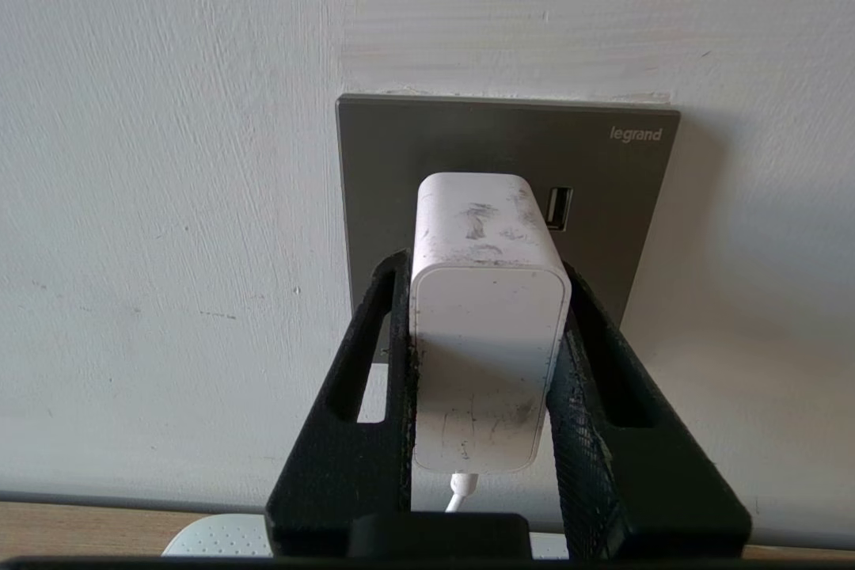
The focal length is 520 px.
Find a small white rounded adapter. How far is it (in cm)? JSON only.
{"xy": [486, 317], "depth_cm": 9.8}
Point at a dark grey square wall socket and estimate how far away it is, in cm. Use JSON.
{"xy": [398, 158], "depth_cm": 14.3}
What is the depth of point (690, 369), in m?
0.194
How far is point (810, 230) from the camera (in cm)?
16.3
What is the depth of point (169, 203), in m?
0.164
